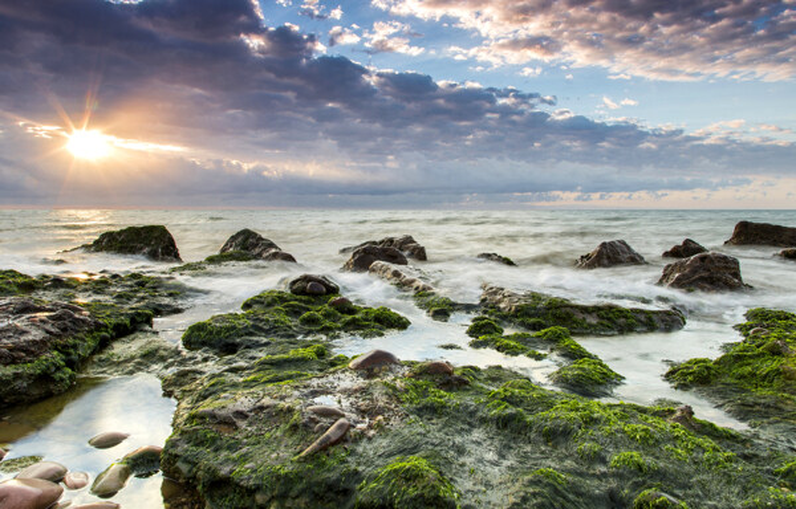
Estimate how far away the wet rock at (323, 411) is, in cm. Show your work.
Edges: (307, 409), (344, 413)
Actual size ≈ 25.0 cm
Size in pixels = sqrt((344 - 307)^2 + (413 - 409)^2) = 37 px
Focal length ≈ 420 px
Distance from the camera = focal length * actual size / size in pixels = 420 * 25.0 / 37 = 283.8 cm
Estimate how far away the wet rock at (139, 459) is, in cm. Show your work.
Edges: (121, 461), (161, 461)
Actual size ≈ 26.4 cm
Size in pixels = 161 - 121 = 40 px
Distance from the camera = focal length * actual size / size in pixels = 420 * 26.4 / 40 = 277.2 cm
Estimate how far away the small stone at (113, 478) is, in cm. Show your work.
Edges: (94, 495), (127, 465)
Actual size ≈ 27.5 cm
Size in pixels = sqrt((127 - 94)^2 + (495 - 465)^2) = 45 px
Distance from the camera = focal length * actual size / size in pixels = 420 * 27.5 / 45 = 256.7 cm
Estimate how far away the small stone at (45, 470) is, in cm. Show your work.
Edges: (16, 476), (67, 470)
Actual size ≈ 32.5 cm
Size in pixels = sqrt((67 - 16)^2 + (476 - 470)^2) = 51 px
Distance from the camera = focal length * actual size / size in pixels = 420 * 32.5 / 51 = 267.6 cm
